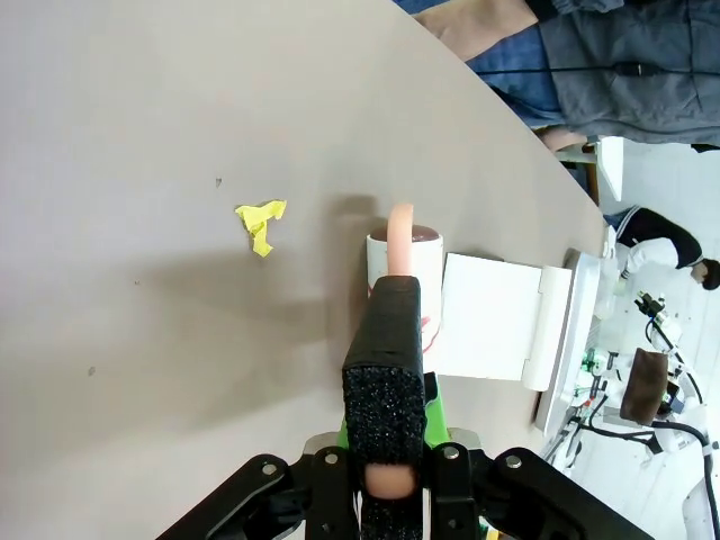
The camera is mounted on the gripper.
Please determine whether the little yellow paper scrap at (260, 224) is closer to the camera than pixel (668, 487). Yes
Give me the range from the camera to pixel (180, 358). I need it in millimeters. 170 mm from the camera.
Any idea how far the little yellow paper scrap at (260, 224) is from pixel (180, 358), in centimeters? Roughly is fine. approx 7 cm
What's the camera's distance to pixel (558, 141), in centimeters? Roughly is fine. Estimated at 71 cm.
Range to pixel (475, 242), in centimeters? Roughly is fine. 37 cm or so.
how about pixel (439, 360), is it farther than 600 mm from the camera No
